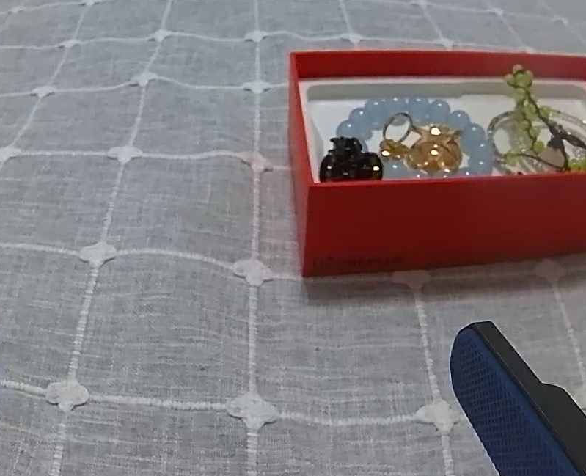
does pixel <177, 474> exceed 8 centimetres in distance from the camera
(yes/no)
Yes.
does pixel <450, 151> exceed 50 centimetres in distance from the camera
(yes/no)
No.
does pixel <323, 337> exceed 10 centimetres in distance from the camera
(yes/no)
Yes.
